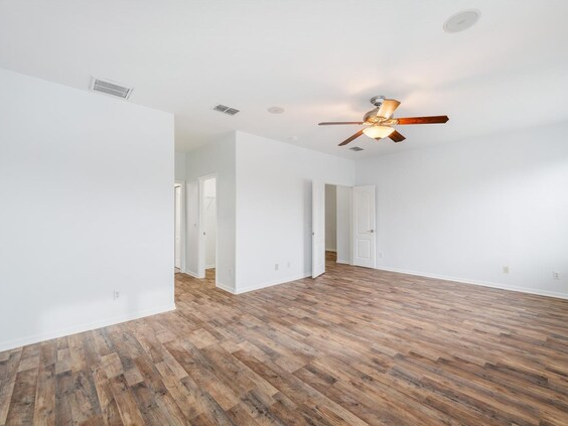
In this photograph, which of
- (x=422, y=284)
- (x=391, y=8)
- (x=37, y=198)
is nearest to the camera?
(x=391, y=8)

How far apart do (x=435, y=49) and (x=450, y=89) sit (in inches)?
35.9

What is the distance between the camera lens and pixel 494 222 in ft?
15.3

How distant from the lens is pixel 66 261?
3.04m

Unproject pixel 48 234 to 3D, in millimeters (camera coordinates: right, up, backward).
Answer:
(-2547, -231, -2954)

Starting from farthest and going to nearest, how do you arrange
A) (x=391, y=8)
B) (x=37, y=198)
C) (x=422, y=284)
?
1. (x=422, y=284)
2. (x=37, y=198)
3. (x=391, y=8)

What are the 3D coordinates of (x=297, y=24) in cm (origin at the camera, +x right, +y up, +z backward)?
(11, 146, -201)

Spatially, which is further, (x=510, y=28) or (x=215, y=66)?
(x=215, y=66)

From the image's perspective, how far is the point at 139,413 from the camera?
1.80 metres

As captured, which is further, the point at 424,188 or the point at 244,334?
the point at 424,188

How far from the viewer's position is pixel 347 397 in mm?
1887

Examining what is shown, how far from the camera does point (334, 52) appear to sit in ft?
7.65

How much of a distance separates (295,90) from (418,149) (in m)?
3.90

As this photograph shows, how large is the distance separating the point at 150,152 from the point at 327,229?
6869 millimetres

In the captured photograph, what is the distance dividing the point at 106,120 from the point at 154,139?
56 cm

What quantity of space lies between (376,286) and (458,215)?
2.28 metres

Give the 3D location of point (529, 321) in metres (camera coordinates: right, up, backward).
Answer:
(3.11, -1.38, -3.11)

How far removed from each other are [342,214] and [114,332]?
5.89 metres

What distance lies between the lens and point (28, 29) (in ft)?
7.18

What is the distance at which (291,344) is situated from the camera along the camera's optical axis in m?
2.69

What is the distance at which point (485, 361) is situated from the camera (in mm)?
2293

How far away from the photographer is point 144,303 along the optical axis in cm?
356

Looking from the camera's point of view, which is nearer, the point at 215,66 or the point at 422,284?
the point at 215,66
